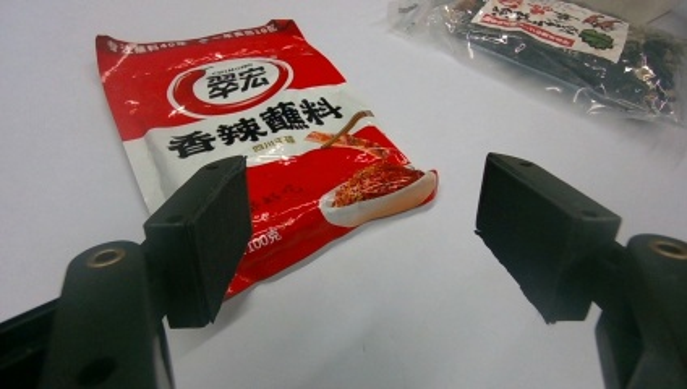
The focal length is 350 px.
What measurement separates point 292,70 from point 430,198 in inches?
5.47

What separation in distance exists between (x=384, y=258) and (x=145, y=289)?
0.130 meters

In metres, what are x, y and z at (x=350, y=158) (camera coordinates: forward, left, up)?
(0.203, -0.005, 0.021)

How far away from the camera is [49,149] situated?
0.655 ft

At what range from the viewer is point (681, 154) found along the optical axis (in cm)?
25.5

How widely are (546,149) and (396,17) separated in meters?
0.193

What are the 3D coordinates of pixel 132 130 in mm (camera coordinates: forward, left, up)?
(211, 127, 38)

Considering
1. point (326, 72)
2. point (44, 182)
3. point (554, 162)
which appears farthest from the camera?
point (326, 72)

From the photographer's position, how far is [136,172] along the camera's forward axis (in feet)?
0.635

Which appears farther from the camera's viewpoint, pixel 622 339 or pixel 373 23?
pixel 373 23

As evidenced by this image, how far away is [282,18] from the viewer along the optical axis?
0.320 meters

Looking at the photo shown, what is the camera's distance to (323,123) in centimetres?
22.7

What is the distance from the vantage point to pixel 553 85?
0.281m

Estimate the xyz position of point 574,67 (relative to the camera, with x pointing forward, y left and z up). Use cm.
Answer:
(27.4, -18.3, 10.0)

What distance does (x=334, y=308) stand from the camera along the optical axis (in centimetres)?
16.0

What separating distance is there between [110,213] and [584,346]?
9.39 inches

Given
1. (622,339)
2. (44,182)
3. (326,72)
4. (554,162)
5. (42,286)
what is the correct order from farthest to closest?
1. (326,72)
2. (554,162)
3. (44,182)
4. (42,286)
5. (622,339)

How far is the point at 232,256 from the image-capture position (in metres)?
0.093

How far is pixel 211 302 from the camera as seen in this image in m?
0.080

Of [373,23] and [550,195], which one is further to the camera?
[373,23]

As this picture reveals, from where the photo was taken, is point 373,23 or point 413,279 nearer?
point 413,279

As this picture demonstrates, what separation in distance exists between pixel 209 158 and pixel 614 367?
0.601 ft

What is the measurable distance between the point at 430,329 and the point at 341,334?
0.041 metres
